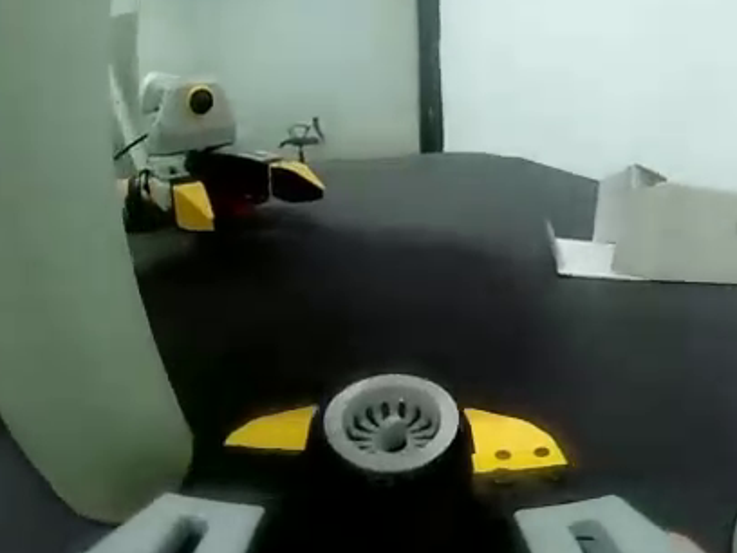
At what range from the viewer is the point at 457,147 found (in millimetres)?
865

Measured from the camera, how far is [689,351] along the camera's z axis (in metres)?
0.134

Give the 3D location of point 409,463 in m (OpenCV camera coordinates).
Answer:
(0.010, 0.052, 0.096)

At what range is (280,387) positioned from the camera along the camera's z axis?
5.82 inches

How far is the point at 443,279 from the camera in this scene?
0.229 meters

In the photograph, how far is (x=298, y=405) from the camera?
138 millimetres

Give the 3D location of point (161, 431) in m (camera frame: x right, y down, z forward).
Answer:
(-0.062, 0.048, 0.096)

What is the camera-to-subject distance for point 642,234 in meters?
0.190

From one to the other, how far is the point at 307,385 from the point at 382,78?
896 mm

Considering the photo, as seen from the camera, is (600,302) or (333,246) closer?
(600,302)

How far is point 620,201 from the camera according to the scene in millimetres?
230

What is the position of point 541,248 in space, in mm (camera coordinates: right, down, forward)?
(129, -19, 265)

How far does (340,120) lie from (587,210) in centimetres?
69.5

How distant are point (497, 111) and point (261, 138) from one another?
0.552 m

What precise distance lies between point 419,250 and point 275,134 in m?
0.723

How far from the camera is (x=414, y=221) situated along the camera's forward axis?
0.338 meters

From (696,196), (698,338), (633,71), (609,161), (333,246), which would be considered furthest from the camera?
(609,161)

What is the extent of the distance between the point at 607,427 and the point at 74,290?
16.4 cm

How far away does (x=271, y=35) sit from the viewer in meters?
0.750

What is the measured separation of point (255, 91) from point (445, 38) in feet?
1.576

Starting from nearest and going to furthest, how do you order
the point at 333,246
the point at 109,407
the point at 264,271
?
the point at 109,407 → the point at 264,271 → the point at 333,246

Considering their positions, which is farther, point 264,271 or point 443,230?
point 443,230
